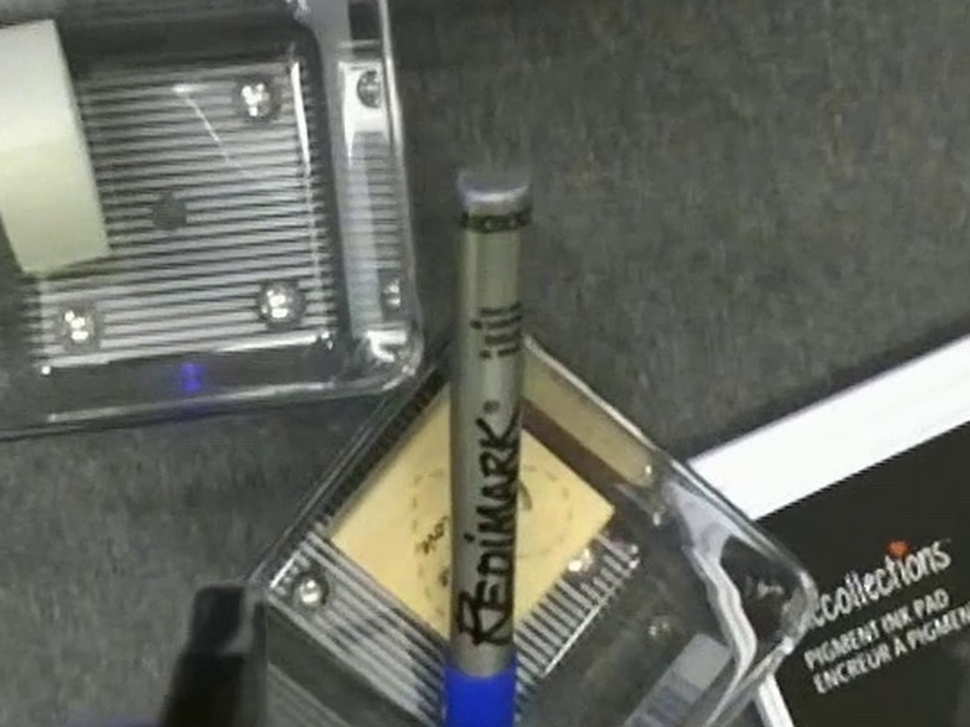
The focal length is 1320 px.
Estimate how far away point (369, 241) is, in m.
0.310
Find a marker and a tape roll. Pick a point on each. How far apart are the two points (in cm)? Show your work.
Marker: at (498, 203), depth ≈ 23.6 cm
Tape roll: at (11, 56), depth ≈ 28.3 cm
Difference in the image plane ≈ 10.9 cm
Depth difference = 28.3 - 23.6 = 4.7 cm
Straight-line distance = √(difference in the image plane² + depth difference²) = √(10.9² + 4.7²) = 11.9 cm
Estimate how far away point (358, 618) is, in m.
0.341
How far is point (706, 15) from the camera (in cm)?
34.5
